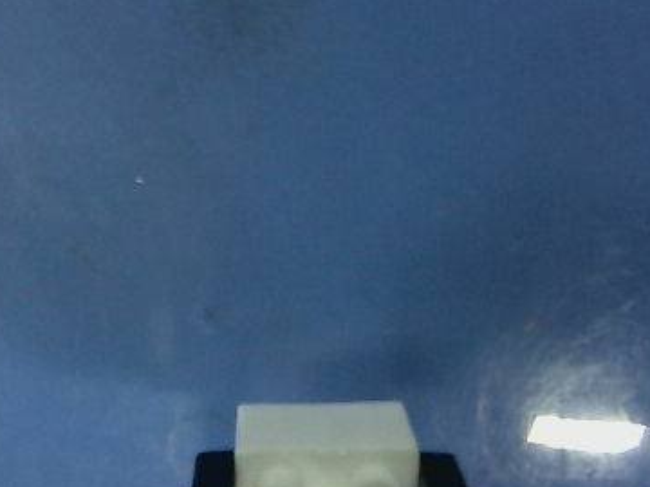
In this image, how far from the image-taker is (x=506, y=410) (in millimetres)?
179

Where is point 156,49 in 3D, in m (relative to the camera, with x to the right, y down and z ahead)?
(-0.034, -0.039, 0.166)

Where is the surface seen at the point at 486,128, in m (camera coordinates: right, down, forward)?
(0.032, -0.023, 0.169)

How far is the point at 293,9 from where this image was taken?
16.5 centimetres

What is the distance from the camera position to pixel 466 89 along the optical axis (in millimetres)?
168

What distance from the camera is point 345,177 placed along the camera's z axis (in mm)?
170

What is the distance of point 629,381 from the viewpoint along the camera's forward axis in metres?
0.18

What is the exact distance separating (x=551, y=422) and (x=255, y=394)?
0.06 metres

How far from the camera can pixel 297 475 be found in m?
0.15

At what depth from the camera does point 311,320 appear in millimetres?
175

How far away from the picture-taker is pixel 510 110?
168 millimetres

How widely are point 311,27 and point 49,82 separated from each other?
0.06 meters

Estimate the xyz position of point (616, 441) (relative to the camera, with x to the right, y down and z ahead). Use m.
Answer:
(0.060, 0.041, 0.180)

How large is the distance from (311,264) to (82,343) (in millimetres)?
52

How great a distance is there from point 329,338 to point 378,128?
0.146ft

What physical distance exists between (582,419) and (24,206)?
0.407 feet

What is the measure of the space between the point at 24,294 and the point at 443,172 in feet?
0.30

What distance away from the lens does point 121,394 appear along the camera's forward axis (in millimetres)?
178
